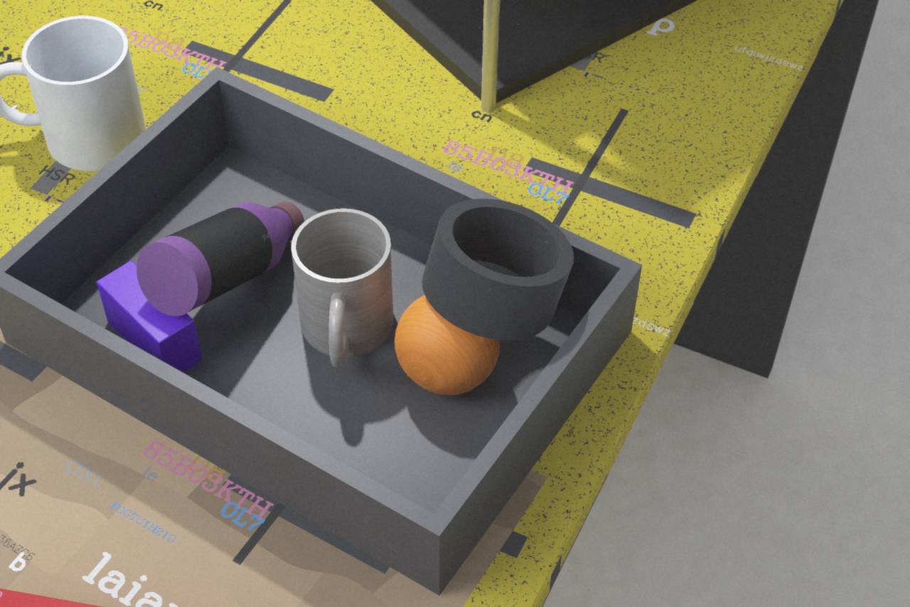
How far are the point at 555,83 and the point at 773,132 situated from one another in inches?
7.42

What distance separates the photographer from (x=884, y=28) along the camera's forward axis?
2.614 metres

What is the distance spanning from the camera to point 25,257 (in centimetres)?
102.8

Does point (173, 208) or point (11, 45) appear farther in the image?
point (11, 45)

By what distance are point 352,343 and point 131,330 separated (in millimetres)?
157

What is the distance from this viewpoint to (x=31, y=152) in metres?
1.196

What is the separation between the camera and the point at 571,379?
993mm

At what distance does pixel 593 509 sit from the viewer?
6.470ft

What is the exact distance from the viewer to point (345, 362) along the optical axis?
1.016 m

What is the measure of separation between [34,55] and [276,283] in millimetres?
273

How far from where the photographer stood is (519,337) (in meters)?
0.986

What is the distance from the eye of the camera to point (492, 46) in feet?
3.855

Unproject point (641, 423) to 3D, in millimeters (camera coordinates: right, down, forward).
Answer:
(264, 169, 2063)

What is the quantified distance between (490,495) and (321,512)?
112 mm

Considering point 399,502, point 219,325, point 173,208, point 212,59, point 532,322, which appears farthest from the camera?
point 212,59

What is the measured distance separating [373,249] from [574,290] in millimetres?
149

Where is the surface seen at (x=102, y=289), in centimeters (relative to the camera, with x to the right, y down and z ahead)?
(-25.2, -1.0, 104.3)

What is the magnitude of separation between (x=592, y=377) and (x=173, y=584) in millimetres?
323

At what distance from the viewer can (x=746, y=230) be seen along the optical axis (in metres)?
1.921

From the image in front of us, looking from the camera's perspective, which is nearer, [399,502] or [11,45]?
[399,502]

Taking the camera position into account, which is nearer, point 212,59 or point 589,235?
point 589,235

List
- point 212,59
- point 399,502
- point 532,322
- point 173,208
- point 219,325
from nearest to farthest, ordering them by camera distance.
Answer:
point 399,502 → point 532,322 → point 219,325 → point 173,208 → point 212,59

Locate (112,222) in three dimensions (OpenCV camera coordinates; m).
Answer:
(-0.258, -0.061, 1.102)
